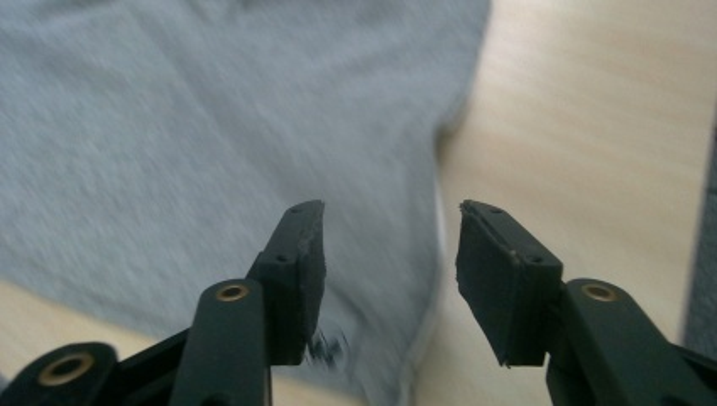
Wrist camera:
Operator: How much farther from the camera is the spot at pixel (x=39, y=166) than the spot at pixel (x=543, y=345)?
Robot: by 0.111 m
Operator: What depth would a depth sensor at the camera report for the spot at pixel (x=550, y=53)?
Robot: I'd estimate 0.199 m.
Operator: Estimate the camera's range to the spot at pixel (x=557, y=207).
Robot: Maybe 0.162 m.
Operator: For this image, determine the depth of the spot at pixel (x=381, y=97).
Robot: I'd say 0.191 m.
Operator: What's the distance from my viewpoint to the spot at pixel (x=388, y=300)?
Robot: About 0.141 m.
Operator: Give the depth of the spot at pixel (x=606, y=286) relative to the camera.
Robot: That's 0.068 m.
